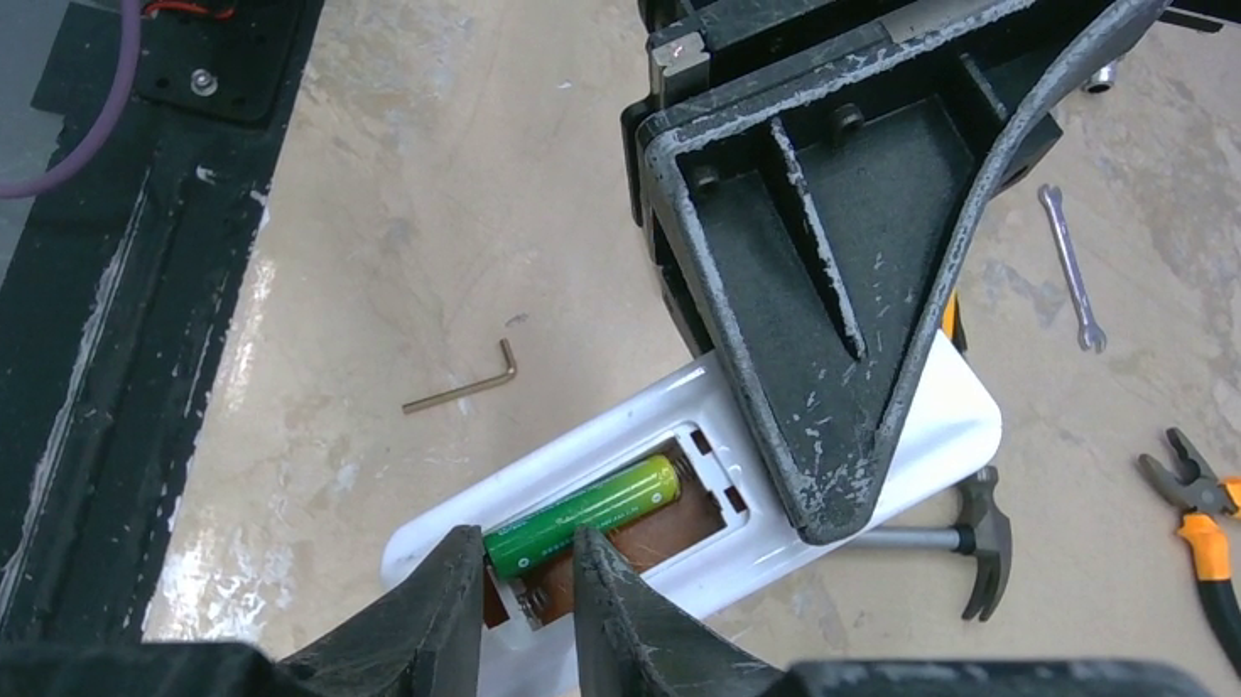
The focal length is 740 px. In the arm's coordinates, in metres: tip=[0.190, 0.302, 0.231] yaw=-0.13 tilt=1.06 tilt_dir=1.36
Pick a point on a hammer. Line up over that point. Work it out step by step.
Hammer: pixel (975, 539)
Spot straight below the gripper: (528, 544)
Offset right in the image ≈ 0.262 m
Offset up in the image ≈ 0.017 m
Image right, in the arm's axes = (cos(yaw), sin(yaw)) = (cos(-0.13), sin(-0.13)) = (0.992, -0.130)
Image up, in the arm's axes = (-sin(yaw), cos(yaw)) = (0.130, 0.992)
Move = offset right × image right + offset up × image up = 0.262 × (0.992, -0.130) + 0.017 × (0.130, 0.992) = (0.262, -0.017) m
Target = tip + move = (0.190, 0.302) + (0.262, -0.017) = (0.452, 0.285) m
Length of the move = √(0.262² + (-0.017)²) = 0.263 m
Already lined up (within 0.02 m)? 0.263 ≥ 0.02, so no
